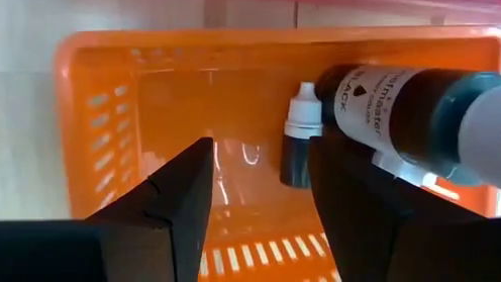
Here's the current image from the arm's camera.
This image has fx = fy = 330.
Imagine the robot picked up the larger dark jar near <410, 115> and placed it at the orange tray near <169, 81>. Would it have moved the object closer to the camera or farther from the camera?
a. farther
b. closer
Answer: a
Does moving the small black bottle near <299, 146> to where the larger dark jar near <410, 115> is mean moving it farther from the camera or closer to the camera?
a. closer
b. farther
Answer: a
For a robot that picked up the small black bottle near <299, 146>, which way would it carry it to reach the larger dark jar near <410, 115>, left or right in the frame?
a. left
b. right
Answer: b
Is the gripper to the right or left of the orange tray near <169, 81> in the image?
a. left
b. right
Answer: b
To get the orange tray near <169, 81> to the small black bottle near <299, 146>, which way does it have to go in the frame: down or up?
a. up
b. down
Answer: b
